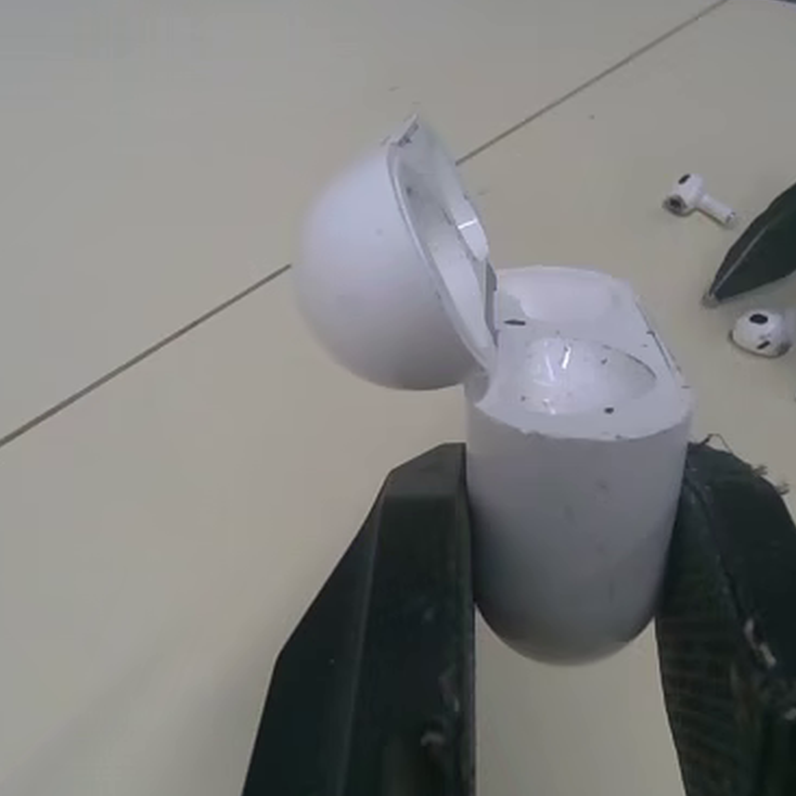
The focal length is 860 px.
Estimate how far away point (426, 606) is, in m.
0.066
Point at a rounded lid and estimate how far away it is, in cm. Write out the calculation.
Position in the image: (395, 278)
Edges: (349, 170), (443, 385)
Apparent size = sqrt((443 - 349)^2 + (385 - 170)^2) = 235 px
Actual size: about 2.1 cm
Depth = focal length * actual size / apparent size = 860 * 2.1 / 235 = 7.7 cm
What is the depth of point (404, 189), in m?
0.073
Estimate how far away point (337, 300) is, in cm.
7.2
